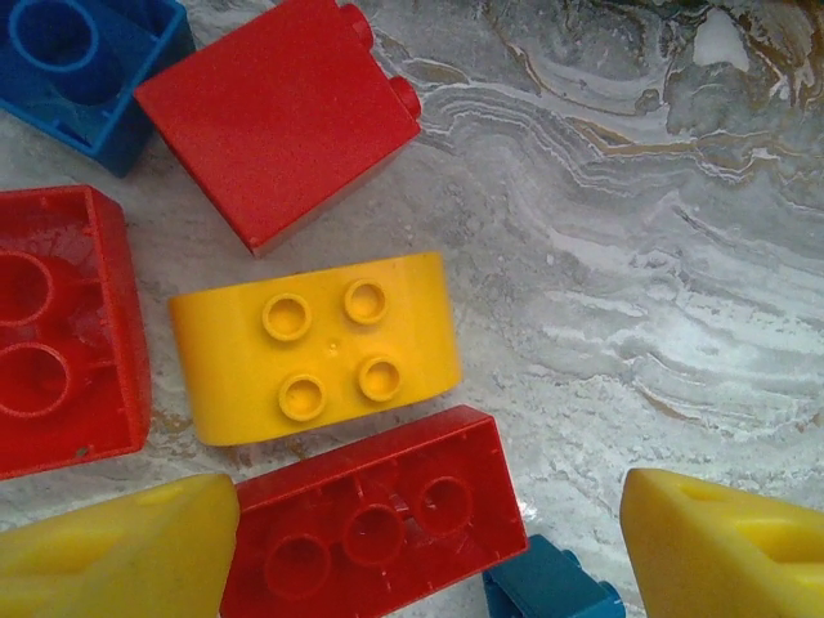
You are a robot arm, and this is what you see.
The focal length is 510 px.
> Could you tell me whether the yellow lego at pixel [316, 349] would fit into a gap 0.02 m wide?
No
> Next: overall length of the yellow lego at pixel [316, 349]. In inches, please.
2.3 in
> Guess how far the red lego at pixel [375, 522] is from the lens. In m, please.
0.106 m
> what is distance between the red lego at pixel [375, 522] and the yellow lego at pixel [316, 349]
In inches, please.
1.5 in
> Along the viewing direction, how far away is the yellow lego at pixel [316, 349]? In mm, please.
102 mm
